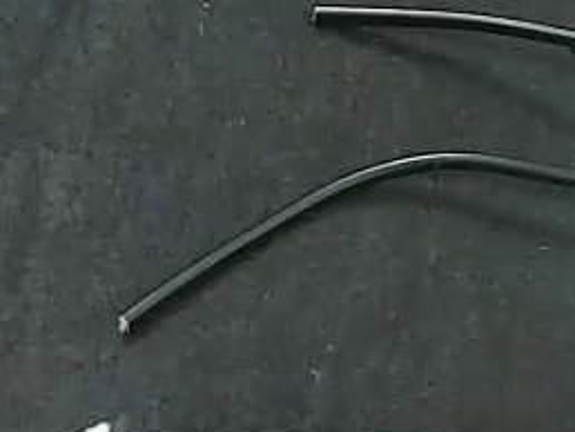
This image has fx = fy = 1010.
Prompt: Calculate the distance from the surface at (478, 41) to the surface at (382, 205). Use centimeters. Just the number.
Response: 5.3

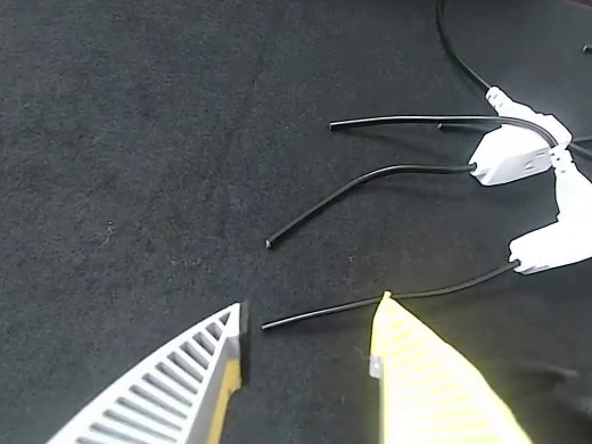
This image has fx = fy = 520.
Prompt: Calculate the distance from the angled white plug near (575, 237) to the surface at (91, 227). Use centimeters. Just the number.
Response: 23.3

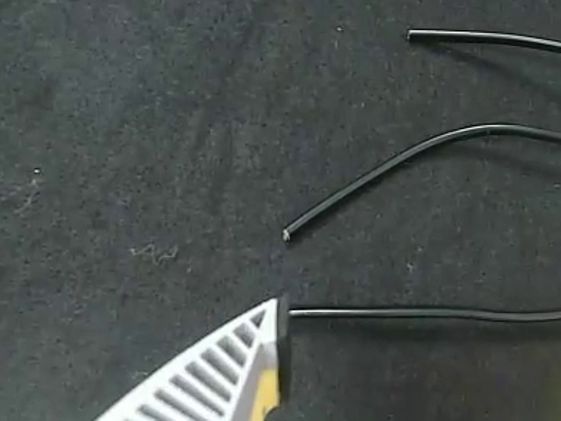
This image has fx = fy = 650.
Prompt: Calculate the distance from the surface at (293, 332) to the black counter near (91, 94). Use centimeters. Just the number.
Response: 9.9

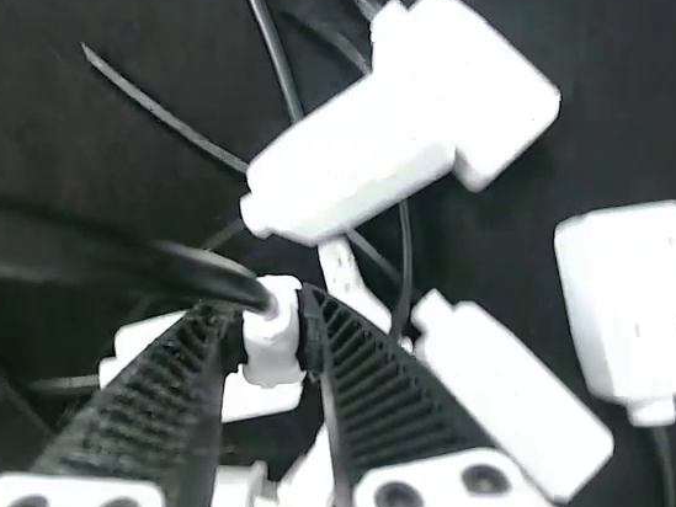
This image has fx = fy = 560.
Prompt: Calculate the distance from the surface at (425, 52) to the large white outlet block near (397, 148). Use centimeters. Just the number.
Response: 3.9

